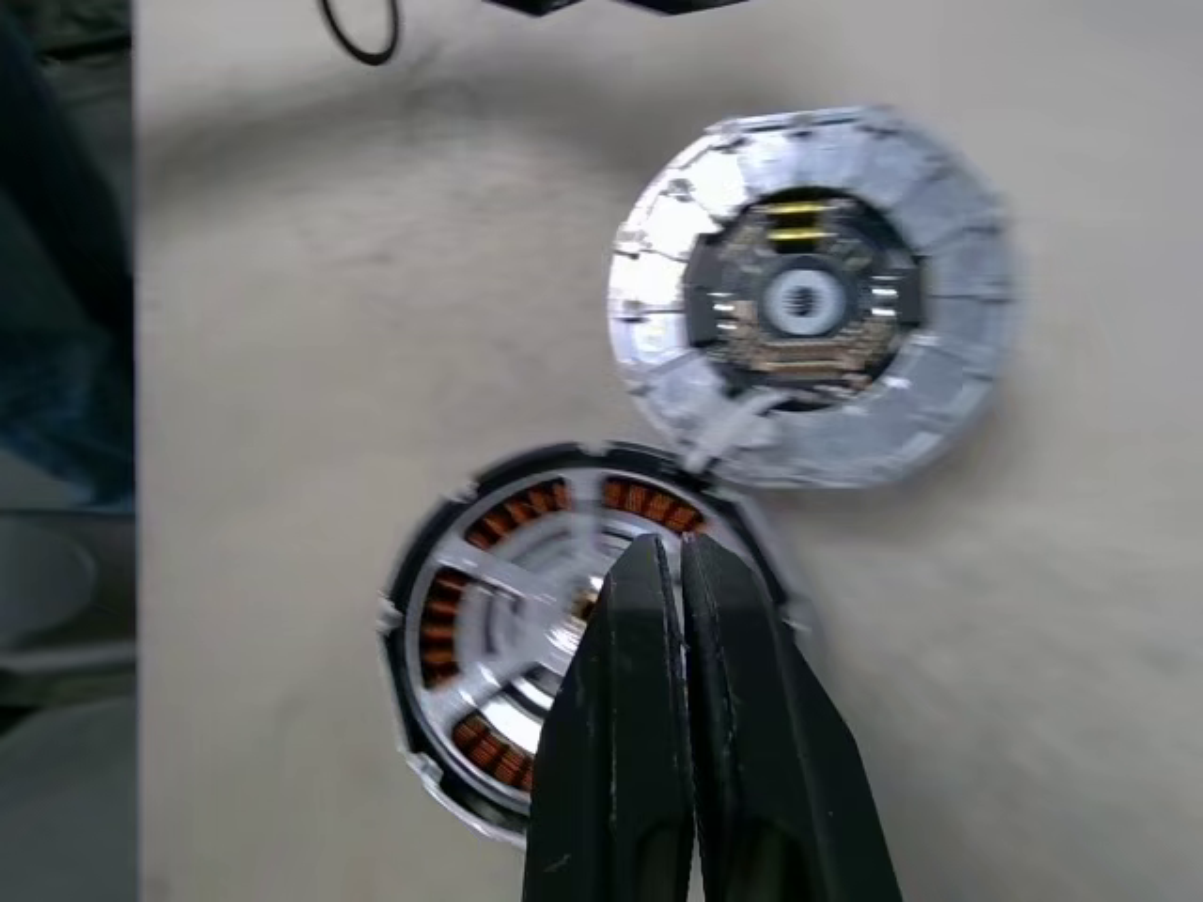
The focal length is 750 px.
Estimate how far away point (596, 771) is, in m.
0.06
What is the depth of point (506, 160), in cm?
27.6
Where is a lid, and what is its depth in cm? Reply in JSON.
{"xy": [812, 311], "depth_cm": 15.7}
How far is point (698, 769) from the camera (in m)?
0.07
